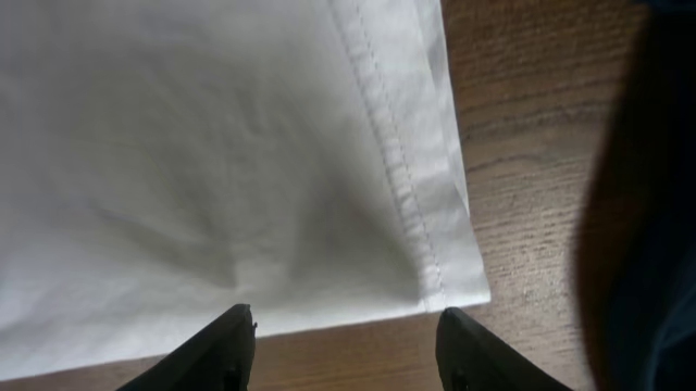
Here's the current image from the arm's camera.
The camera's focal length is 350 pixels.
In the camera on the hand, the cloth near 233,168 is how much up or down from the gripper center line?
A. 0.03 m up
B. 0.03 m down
A. 0.03 m up

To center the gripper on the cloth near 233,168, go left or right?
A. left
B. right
A. left

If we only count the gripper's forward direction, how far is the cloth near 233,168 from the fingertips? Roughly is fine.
0.04 m

